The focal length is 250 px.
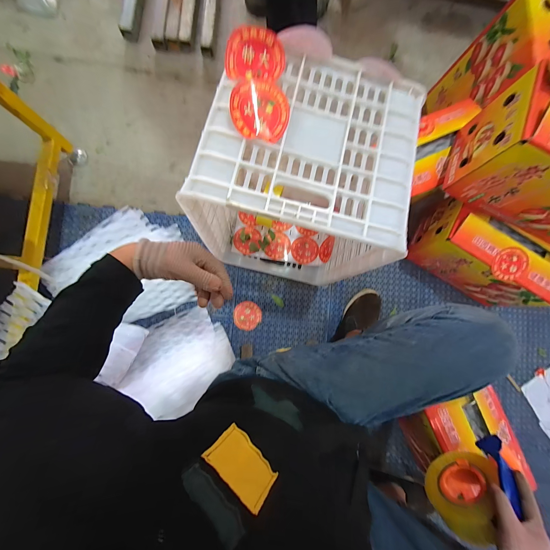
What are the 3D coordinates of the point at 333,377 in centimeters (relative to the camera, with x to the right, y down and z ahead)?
(9.7, 17.1, 41.3)

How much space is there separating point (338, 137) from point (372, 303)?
0.558 meters

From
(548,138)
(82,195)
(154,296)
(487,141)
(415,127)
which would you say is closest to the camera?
(415,127)

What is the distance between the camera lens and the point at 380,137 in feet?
1.256

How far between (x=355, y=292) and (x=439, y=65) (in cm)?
91.8

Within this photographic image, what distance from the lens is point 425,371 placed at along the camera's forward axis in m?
0.381

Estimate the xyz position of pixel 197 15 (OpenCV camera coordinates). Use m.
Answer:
(-0.258, -0.865, 0.830)

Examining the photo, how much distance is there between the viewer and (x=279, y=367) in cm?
45.3

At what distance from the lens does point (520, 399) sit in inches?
33.92

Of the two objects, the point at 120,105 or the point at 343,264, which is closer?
the point at 343,264

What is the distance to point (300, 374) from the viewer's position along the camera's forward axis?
428 millimetres

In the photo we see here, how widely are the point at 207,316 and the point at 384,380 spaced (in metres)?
0.534

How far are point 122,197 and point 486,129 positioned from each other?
100.0cm

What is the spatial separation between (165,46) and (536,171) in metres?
1.097

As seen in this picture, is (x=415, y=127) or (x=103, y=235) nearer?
(x=415, y=127)

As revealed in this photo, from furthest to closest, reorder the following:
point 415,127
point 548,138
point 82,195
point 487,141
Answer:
point 82,195 > point 487,141 > point 548,138 > point 415,127

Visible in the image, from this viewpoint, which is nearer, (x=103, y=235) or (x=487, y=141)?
(x=487, y=141)

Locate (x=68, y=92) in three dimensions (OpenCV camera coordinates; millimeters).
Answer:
(-669, -591, 809)

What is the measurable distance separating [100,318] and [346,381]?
37.4cm

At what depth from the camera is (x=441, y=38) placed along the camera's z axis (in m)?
0.952

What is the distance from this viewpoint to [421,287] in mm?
852

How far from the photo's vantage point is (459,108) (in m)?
0.679

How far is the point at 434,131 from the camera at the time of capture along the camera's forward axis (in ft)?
2.182
